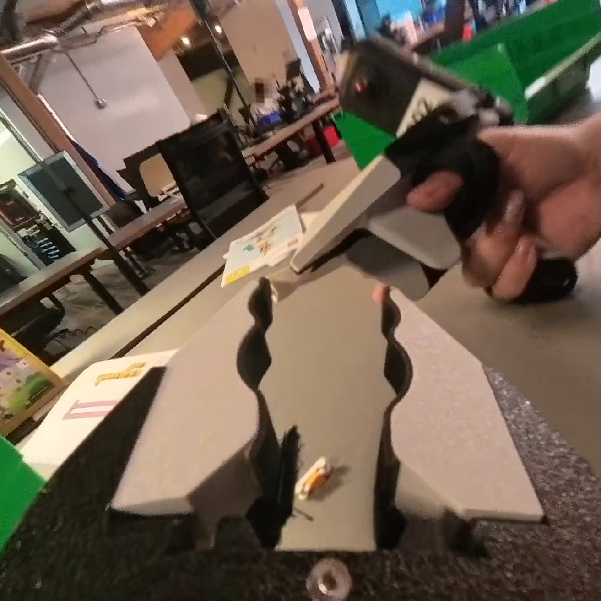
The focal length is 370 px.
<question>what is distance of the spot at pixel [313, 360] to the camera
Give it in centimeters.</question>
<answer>26.9 centimeters.</answer>
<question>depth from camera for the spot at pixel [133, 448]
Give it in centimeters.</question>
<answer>7.3 centimeters.</answer>
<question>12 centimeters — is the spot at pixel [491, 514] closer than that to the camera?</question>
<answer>Yes.</answer>
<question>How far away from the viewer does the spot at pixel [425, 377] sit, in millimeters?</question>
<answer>87 millimeters.</answer>
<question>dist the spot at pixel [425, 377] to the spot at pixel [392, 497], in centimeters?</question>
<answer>2.9 centimeters.</answer>
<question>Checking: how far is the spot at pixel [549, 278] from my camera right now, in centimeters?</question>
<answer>20.3 centimeters.</answer>
